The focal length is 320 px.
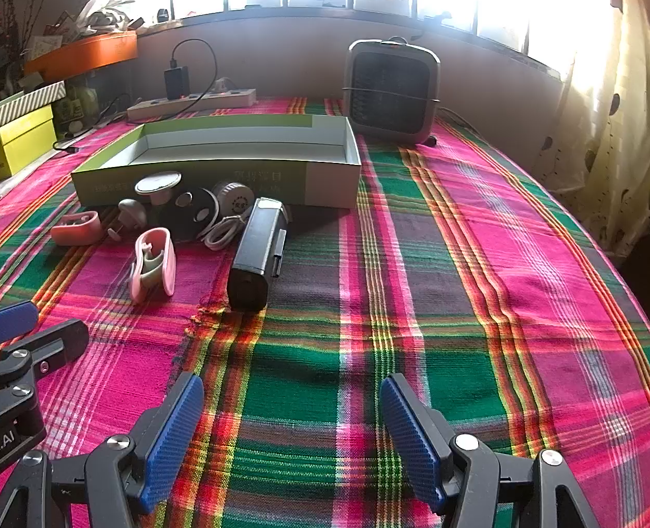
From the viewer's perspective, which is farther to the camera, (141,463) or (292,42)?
(292,42)

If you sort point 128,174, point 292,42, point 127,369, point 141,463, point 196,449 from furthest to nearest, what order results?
1. point 292,42
2. point 128,174
3. point 127,369
4. point 196,449
5. point 141,463

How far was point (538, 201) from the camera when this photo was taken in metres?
0.313

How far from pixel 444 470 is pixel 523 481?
0.079 ft

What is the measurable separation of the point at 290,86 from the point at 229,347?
664 millimetres

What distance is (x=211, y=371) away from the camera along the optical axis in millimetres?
122

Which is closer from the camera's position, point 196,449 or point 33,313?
point 196,449

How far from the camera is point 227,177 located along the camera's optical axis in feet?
0.703

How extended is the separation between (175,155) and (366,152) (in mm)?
212

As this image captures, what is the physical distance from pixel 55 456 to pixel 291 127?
1.148 feet

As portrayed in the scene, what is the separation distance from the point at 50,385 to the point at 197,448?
84 millimetres

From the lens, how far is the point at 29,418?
5.4 centimetres

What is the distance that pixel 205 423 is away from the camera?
0.104 meters

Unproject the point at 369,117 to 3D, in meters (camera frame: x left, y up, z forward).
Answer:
(-0.059, 0.186, 0.372)

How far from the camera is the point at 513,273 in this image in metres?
0.192

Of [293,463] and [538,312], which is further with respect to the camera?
[538,312]

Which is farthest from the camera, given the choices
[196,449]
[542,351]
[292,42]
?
[292,42]

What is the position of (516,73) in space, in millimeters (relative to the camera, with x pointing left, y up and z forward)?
(-465, 461, 553)

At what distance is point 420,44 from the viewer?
55.3cm

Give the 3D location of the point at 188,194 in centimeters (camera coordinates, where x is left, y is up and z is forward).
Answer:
(8.6, 4.6, 18.7)

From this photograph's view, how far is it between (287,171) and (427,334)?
5.51 inches

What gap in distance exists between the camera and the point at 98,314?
0.450 ft

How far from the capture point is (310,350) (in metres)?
0.135
